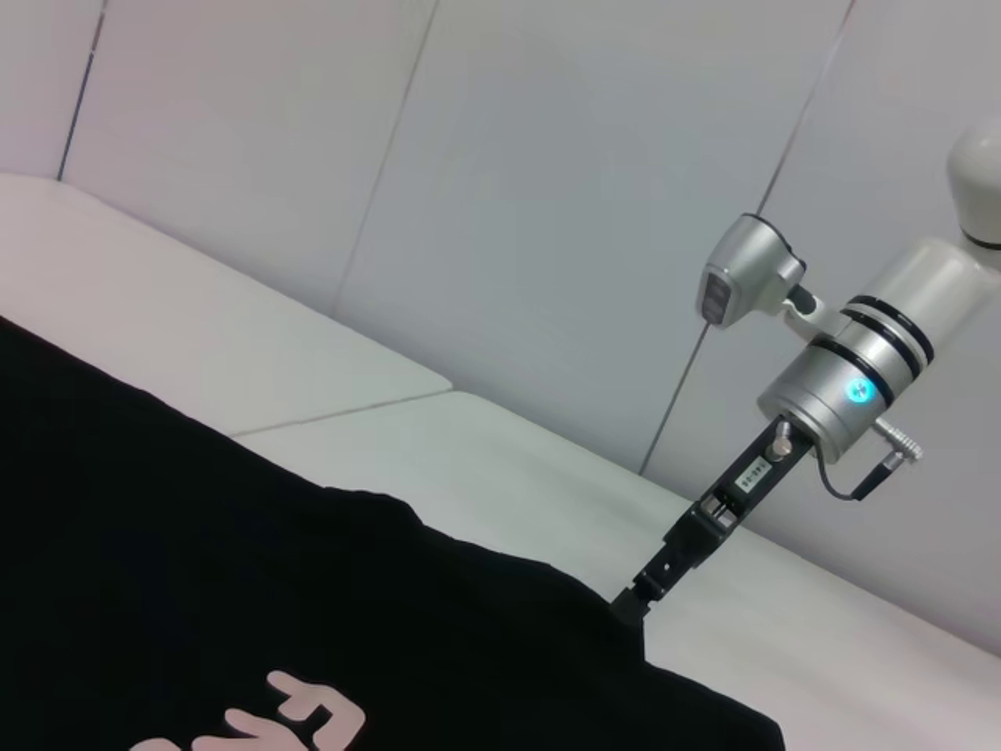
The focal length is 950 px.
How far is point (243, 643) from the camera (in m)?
0.414
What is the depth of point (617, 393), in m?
0.896
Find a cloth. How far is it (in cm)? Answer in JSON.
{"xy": [207, 601], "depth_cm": 43.5}
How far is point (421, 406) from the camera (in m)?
0.833
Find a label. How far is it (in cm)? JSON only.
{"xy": [759, 468], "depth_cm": 52.0}
